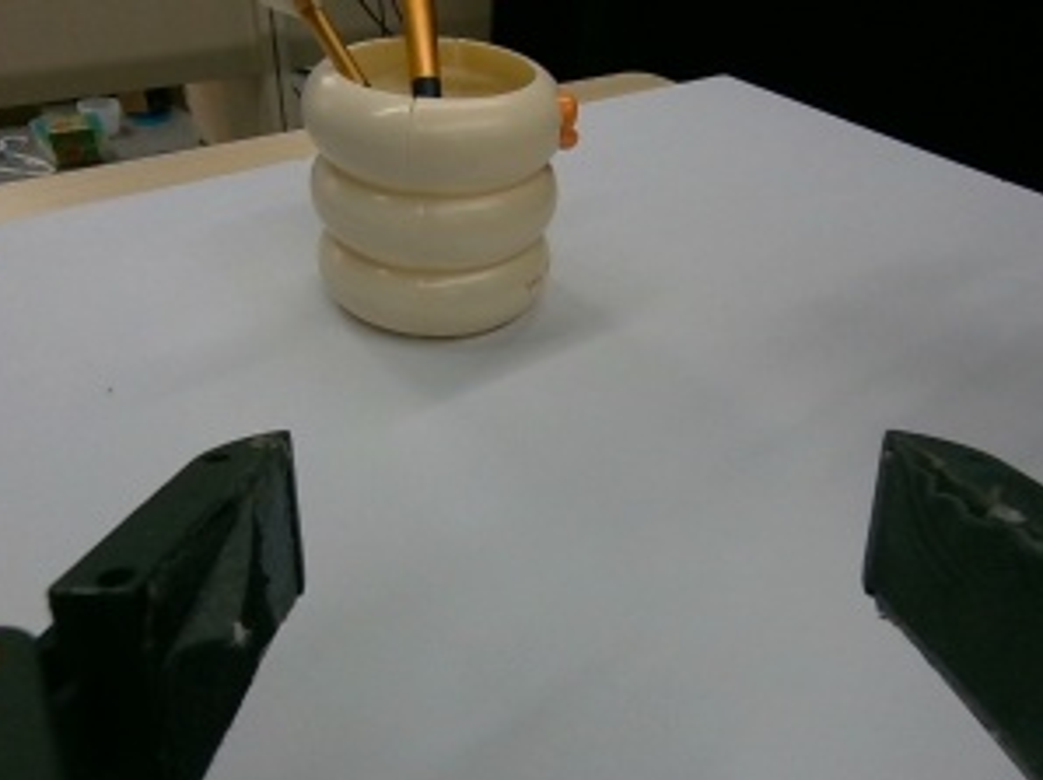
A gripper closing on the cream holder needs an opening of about ten centimetres.
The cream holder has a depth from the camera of twenty-seven centimetres.
